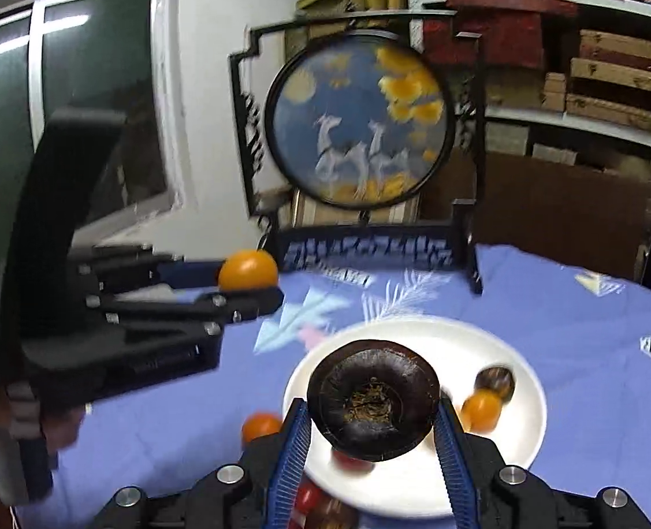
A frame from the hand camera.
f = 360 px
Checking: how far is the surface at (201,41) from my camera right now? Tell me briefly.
Around 1.219 m.
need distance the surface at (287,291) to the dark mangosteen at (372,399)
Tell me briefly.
Just about 0.500 m.
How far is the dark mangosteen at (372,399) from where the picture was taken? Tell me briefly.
Maybe 0.107 m.
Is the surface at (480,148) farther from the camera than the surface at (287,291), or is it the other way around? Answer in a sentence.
The surface at (287,291) is further away.
